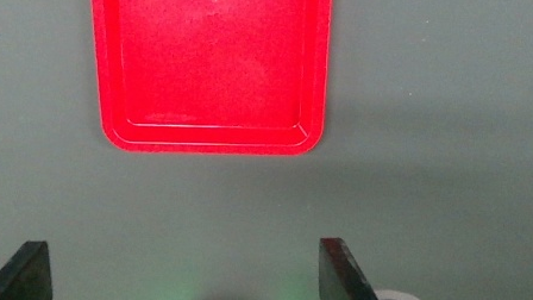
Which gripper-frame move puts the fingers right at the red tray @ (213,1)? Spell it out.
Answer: right by one centimetre; up by fourteen centimetres; forward by thirty-eight centimetres
